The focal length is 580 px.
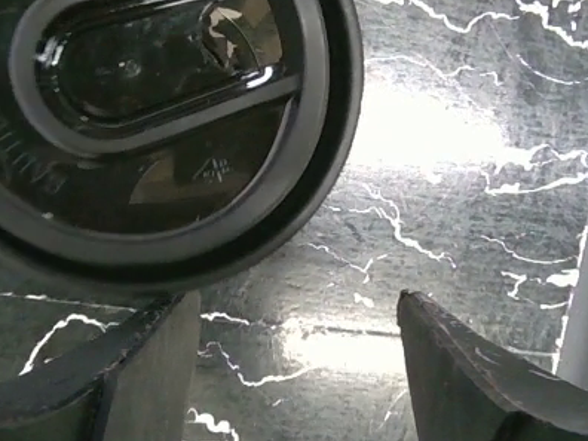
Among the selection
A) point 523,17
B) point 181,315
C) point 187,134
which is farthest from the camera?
point 523,17

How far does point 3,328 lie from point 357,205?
5.33 inches

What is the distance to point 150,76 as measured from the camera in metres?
0.10

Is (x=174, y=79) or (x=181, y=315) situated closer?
(x=174, y=79)

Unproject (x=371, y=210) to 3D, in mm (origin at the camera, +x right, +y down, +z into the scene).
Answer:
(30, -4, 221)

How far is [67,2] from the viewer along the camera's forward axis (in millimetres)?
93

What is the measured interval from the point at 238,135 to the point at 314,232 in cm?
11.8

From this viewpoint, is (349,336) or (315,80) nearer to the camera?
(315,80)

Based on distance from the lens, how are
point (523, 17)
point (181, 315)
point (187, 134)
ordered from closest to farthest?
point (187, 134) < point (181, 315) < point (523, 17)

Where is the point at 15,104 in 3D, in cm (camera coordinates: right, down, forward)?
(-4.7, -2.0, 9.9)

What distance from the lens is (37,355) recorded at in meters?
0.21

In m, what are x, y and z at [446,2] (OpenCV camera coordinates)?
(0.056, -0.081, 0.213)

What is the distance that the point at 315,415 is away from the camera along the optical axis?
0.23 meters

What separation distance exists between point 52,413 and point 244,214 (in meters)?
0.05

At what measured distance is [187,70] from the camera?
0.10 meters

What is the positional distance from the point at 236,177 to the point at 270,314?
124mm

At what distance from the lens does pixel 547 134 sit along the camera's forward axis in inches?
8.93

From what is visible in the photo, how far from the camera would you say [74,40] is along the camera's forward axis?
0.323 ft

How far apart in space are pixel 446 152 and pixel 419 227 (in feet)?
0.10

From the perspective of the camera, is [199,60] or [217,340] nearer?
[199,60]

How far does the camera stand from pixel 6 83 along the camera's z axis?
9.8cm

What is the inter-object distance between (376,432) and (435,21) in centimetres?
16.4

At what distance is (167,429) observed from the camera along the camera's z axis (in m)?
0.11
